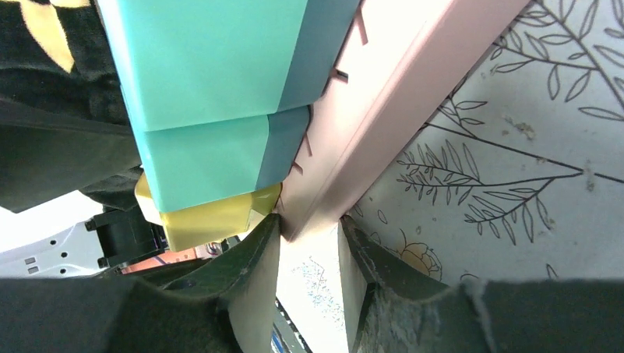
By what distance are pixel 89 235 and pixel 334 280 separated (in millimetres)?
371

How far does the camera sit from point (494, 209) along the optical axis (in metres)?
0.086

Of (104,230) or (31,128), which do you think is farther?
(104,230)

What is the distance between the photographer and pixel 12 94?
0.350m

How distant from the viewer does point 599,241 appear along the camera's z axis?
0.219 ft

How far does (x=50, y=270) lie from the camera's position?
15.12 inches

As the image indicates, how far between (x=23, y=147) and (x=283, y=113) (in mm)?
116

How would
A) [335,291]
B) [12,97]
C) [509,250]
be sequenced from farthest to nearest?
[12,97]
[335,291]
[509,250]

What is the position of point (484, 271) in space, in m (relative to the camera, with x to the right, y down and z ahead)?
(0.048, 0.027, 0.093)

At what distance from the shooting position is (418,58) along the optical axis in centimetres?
6.6

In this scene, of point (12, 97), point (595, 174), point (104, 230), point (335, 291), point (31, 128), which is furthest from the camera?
point (104, 230)

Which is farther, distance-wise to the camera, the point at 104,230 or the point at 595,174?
the point at 104,230

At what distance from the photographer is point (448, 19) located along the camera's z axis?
5.9cm

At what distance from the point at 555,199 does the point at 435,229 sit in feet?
0.127

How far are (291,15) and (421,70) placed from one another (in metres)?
0.029

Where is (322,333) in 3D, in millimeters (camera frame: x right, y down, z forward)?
(7, 104, 220)

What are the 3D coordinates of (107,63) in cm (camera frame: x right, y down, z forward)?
(-20.7, -11.5, 34.0)

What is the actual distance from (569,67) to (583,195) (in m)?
0.025

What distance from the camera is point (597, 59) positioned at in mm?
60

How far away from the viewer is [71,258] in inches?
15.72

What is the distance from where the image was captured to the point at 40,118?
0.135m

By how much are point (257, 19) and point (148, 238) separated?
18.14 inches

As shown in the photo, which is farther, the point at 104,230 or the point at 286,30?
the point at 104,230
